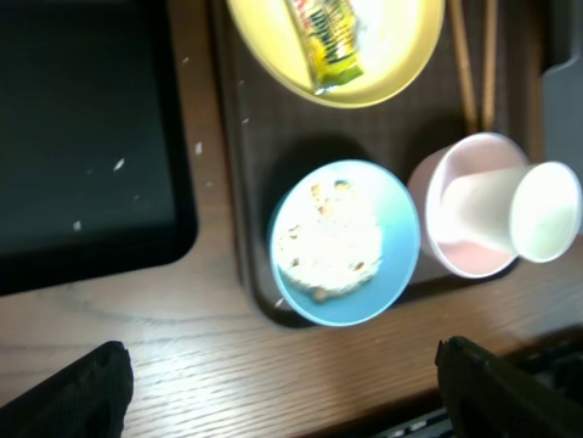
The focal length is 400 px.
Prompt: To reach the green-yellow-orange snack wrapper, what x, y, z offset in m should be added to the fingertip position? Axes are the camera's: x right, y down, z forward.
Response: (0.035, -0.189, 0.209)

